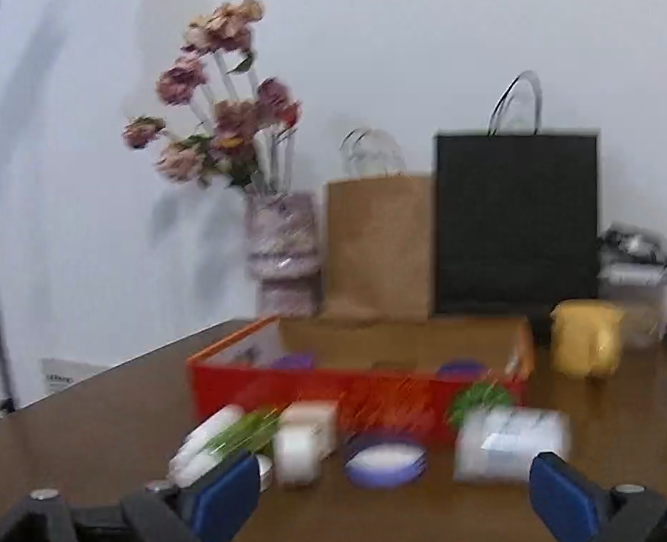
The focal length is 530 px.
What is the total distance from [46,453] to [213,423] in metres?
0.189

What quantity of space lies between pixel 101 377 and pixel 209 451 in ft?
1.214

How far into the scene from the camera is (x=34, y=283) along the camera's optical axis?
136.8 cm

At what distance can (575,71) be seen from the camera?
30.02 inches

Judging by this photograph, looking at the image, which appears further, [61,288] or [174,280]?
[61,288]

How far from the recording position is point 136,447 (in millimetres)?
472

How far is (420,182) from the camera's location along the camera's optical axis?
2.749ft

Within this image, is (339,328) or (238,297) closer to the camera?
(339,328)

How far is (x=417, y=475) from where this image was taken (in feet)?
1.289

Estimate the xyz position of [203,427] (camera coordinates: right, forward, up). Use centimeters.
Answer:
(-11.8, 45.0, -13.6)

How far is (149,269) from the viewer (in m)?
1.170

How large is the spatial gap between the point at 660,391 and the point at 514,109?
50.7 centimetres

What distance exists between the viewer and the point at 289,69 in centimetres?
96.8

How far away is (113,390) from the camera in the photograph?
0.643m

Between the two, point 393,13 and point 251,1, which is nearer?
point 251,1

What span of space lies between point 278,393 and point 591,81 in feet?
2.258

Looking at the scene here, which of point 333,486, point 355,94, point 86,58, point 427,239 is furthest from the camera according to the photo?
point 86,58

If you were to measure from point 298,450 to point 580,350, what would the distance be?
39.2 cm

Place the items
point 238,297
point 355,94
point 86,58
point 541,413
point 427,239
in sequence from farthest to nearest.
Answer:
1. point 86,58
2. point 238,297
3. point 355,94
4. point 427,239
5. point 541,413

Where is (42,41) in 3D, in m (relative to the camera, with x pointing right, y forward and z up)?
(-0.848, 1.264, 0.676)

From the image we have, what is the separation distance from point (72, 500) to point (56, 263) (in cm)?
110.9

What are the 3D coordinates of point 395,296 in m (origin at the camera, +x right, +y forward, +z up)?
(0.099, 0.849, -0.041)

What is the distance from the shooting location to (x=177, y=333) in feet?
3.814
